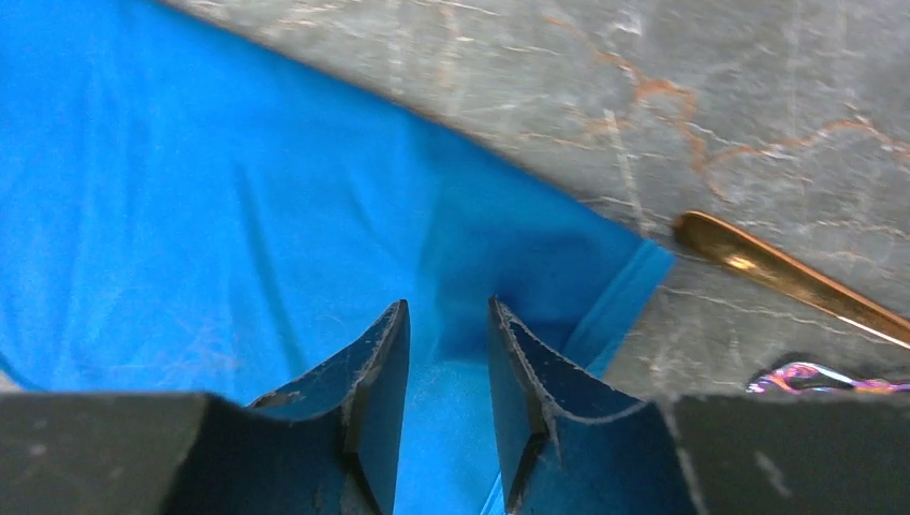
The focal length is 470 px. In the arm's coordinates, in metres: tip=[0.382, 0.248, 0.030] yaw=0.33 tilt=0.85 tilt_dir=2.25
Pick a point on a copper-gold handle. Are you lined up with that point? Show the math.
Copper-gold handle: at (721, 241)
Going straight down, the gripper lands at: (461, 304)
Gap right in the image ≈ 0.079 m
Gap up in the image ≈ 0.024 m
Image right, in the arm's axes = (cos(yaw), sin(yaw)) = (cos(0.33), sin(0.33)) = (0.946, 0.324)
Image up, in the arm's axes = (-sin(yaw), cos(yaw)) = (-0.324, 0.946)
Move = gap right × image right + gap up × image up = 0.079 × (0.946, 0.324) + 0.024 × (-0.324, 0.946) = (0.067, 0.048) m
Target = tip + move = (0.382, 0.248) + (0.067, 0.048) = (0.449, 0.296) m
Distance to move = √(0.067² + 0.048²) = 0.082 m
Lined up (within 0.02 m)? 0.082 ≥ 0.02, so no
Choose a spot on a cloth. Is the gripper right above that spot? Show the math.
Cloth: at (238, 203)
Going straight down, the gripper lands at: (461, 304)
Gap right in the image ≈ -0.097 m
Gap up in the image ≈ 0.035 m
Image right, in the arm's axes = (cos(yaw), sin(yaw)) = (cos(0.33), sin(0.33)) = (0.946, 0.324)
Image up, in the arm's axes = (-sin(yaw), cos(yaw)) = (-0.324, 0.946)
Move = gap right × image right + gap up × image up = -0.097 × (0.946, 0.324) + 0.035 × (-0.324, 0.946) = (-0.103, 0.002) m
Target = tip + move = (0.382, 0.248) + (-0.103, 0.002) = (0.279, 0.250) m
Distance to move = √((-0.103)² + 0.002²) = 0.103 m
Lined up (within 0.02 m)? 0.103 ≥ 0.02, so no
